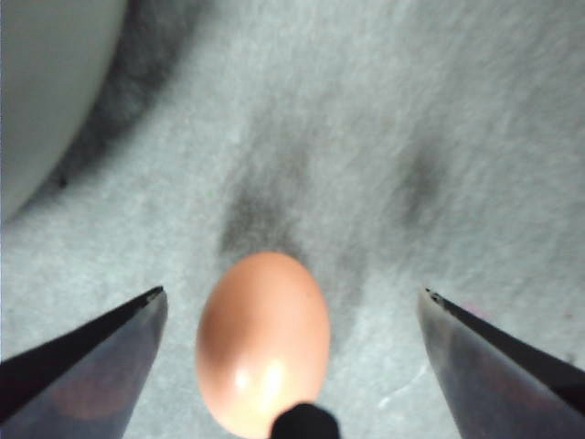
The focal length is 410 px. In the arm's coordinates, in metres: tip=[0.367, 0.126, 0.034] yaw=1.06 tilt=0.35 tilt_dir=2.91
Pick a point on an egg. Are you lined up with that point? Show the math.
Egg: pixel (263, 343)
Spot straight below the gripper: (299, 297)
Offset right in the picture ≈ -0.009 m
Offset up in the picture ≈ -0.009 m
Picture right, in the arm's axes = (cos(yaw), sin(yaw)) = (cos(1.06), sin(1.06)) = (0.489, 0.872)
Picture up, in the arm's axes = (-sin(yaw), cos(yaw)) = (-0.872, 0.489)
Move = offset right × picture right + offset up × picture up = -0.009 × (0.489, 0.872) + (-0.009) × (-0.872, 0.489) = (0.003, -0.012) m
Goal = tip + move = (0.367, 0.126) + (0.003, -0.012) = (0.370, 0.114) m
Distance to move = √(0.003² + (-0.012)²) = 0.012 m
Lined up (within 0.02 m)? 0.012 < 0.02, so yes
